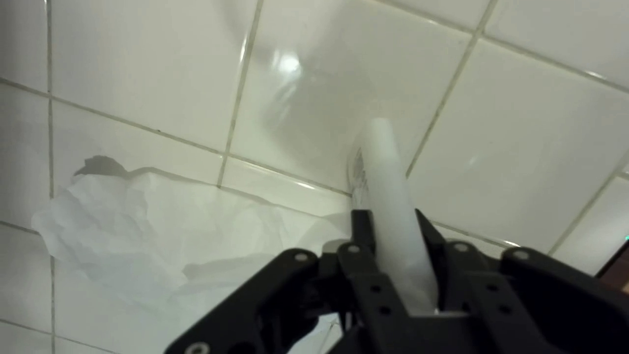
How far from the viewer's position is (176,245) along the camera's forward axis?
245mm

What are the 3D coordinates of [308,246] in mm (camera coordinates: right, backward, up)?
(-3, -118, -22)

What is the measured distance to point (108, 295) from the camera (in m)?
0.284

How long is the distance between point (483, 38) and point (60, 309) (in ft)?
1.192

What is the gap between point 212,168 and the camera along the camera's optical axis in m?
0.229

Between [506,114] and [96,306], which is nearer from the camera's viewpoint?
[506,114]

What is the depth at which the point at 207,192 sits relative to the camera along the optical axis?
0.761ft

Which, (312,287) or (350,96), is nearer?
(312,287)

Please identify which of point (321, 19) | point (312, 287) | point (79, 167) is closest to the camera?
point (312, 287)

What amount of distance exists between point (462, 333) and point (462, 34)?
0.507ft

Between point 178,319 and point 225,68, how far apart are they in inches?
7.97

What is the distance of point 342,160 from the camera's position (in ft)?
0.722

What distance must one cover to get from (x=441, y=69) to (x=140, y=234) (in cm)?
21.5

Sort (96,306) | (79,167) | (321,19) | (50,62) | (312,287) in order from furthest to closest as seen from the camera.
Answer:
(96,306), (79,167), (50,62), (321,19), (312,287)

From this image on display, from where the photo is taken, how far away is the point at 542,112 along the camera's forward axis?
0.200 meters

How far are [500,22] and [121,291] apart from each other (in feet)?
0.999

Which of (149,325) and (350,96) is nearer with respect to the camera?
(350,96)

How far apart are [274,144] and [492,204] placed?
0.141m

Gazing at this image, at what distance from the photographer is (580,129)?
0.663 ft

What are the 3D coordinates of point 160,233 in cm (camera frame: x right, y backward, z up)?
(-10.5, -24.3, -3.6)

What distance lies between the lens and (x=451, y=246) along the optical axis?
12.1 centimetres

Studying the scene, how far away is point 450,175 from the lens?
22.0 centimetres

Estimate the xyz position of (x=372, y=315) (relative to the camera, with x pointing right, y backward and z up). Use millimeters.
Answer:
(13, -82, -31)
